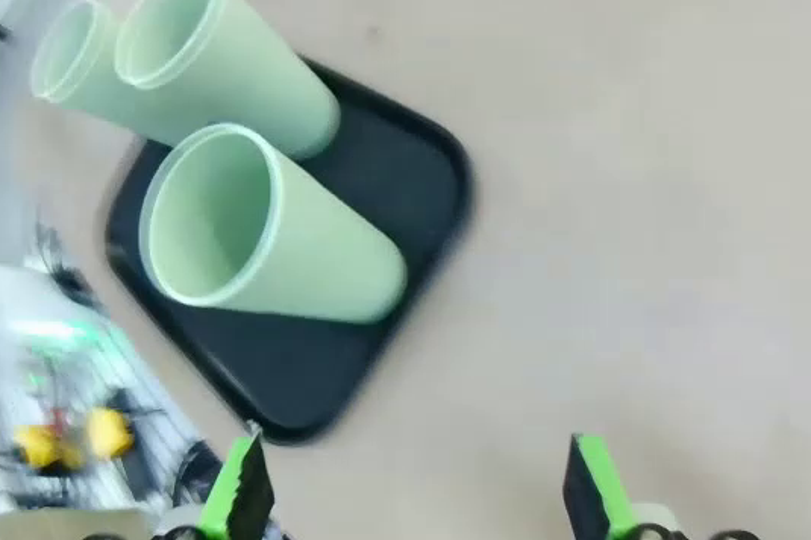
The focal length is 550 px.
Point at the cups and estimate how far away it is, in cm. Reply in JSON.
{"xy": [269, 240], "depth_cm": 23.0}
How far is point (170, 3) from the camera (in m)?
0.309
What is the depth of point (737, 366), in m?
0.286
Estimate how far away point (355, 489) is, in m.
0.373
